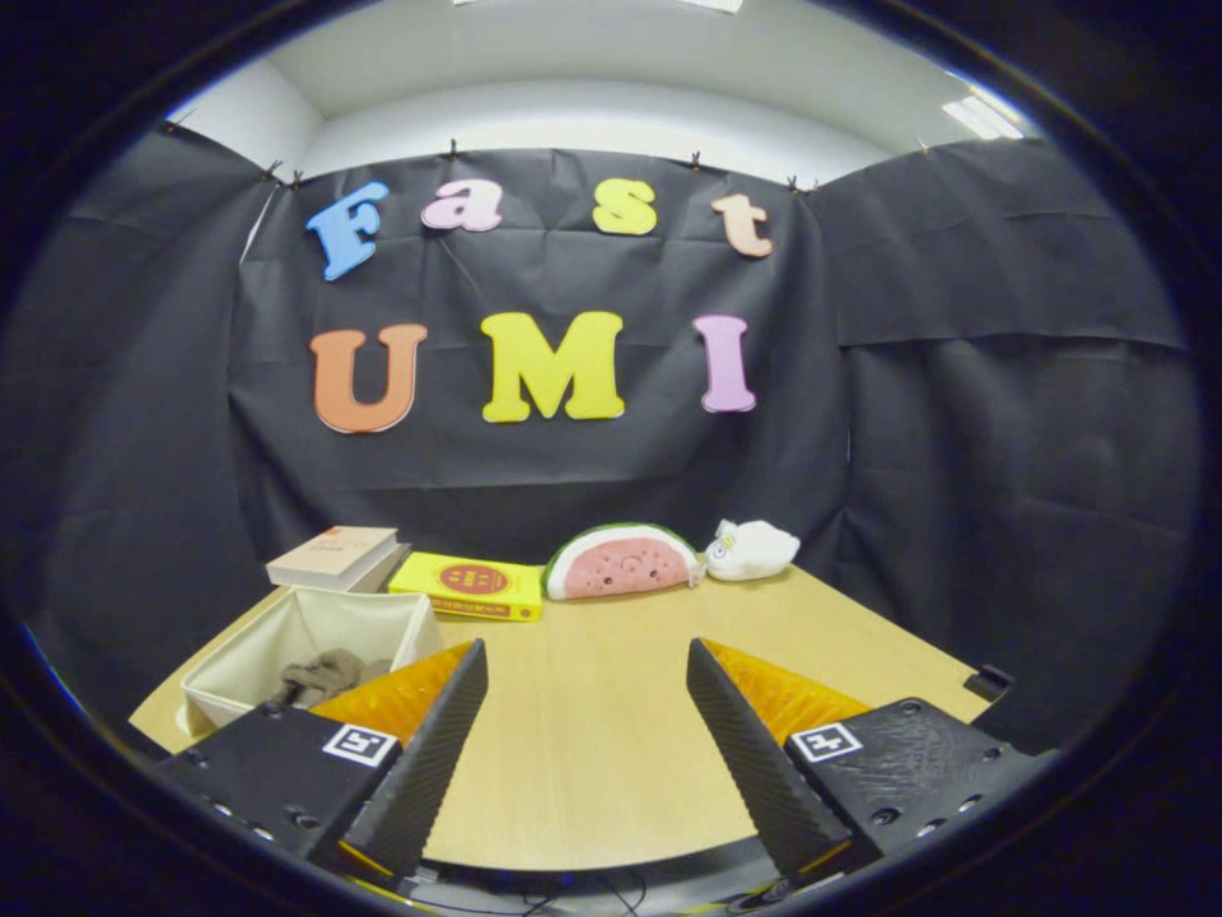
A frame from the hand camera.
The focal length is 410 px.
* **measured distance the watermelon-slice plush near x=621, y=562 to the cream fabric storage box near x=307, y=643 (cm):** 55.2
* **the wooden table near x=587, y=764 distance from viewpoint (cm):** 30.8
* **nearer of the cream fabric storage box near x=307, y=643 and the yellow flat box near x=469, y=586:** cream fabric storage box
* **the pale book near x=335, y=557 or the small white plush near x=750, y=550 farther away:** small white plush
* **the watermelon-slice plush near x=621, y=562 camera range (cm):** 73.4
